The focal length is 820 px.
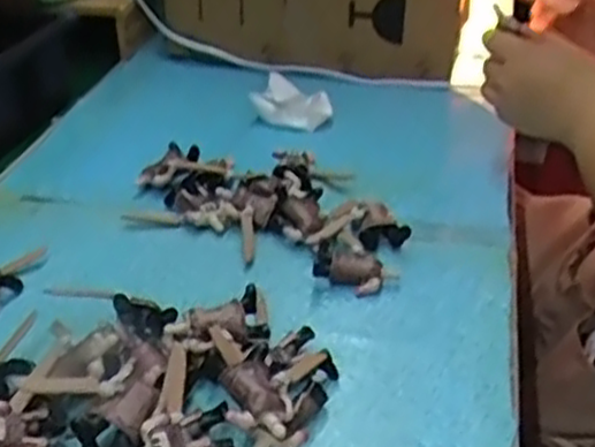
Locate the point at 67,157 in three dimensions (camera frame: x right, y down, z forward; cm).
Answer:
(-20.4, -5.9, 71.9)

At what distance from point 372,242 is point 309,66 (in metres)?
0.29

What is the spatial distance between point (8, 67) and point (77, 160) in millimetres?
111

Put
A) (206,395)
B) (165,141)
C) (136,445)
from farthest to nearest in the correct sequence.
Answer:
(165,141)
(206,395)
(136,445)

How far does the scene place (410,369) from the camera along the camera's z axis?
0.51m

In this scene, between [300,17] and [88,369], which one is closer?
[88,369]

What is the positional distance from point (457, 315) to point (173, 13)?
0.48 meters

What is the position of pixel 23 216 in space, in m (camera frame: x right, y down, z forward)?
(-0.216, -0.006, 0.638)

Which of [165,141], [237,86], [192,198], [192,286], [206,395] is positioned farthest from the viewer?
[237,86]

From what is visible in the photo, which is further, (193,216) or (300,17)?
(300,17)

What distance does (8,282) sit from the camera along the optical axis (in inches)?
21.77

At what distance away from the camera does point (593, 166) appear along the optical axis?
1.930 feet

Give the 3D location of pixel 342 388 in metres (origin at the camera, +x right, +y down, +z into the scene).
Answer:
(0.027, 0.099, 0.493)

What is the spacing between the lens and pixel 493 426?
1.540ft

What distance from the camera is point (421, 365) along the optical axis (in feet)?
1.69

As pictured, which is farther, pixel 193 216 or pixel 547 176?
pixel 547 176

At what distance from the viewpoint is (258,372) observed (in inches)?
17.59

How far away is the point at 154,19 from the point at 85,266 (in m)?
0.40

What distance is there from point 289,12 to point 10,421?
1.779 feet

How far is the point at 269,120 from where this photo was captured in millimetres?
770

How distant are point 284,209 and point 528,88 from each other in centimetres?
20.5

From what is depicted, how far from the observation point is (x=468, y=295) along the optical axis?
1.859ft

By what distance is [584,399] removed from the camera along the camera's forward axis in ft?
2.29
